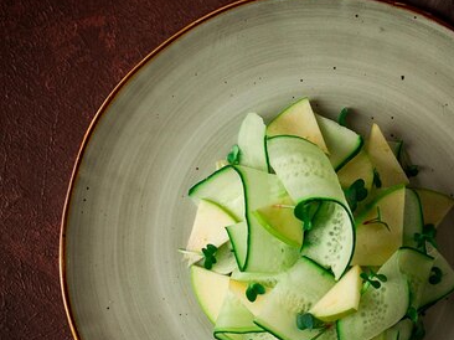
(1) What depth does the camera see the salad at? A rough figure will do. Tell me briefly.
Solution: Maybe 54 centimeters.
